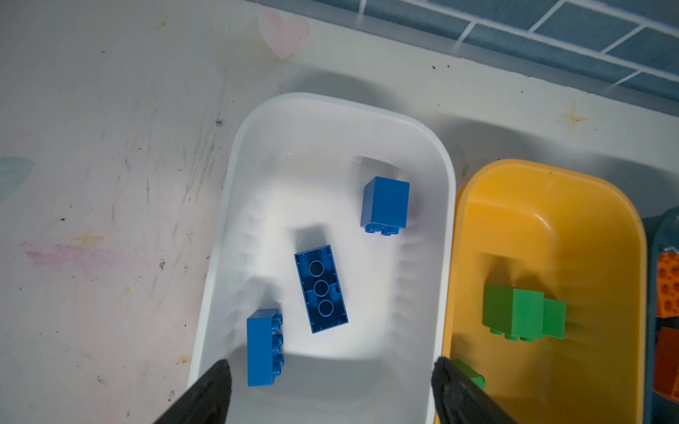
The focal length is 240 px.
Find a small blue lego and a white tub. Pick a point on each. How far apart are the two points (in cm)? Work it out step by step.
Small blue lego: at (265, 321), depth ≈ 18.5 cm
White tub: at (312, 145), depth ≈ 22.0 cm
Difference across the image ≈ 14.3 cm
Depth difference = 22.0 - 18.5 = 3.5 cm
Total distance = √(difference across the image² + depth difference²) = √(14.3² + 3.5²) = 14.7 cm
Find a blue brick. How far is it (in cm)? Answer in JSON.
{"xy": [385, 193], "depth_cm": 20.1}
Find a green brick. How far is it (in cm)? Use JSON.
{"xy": [555, 306], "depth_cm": 21.3}
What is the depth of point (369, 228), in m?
0.217
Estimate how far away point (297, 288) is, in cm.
21.9
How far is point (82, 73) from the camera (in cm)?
21.7
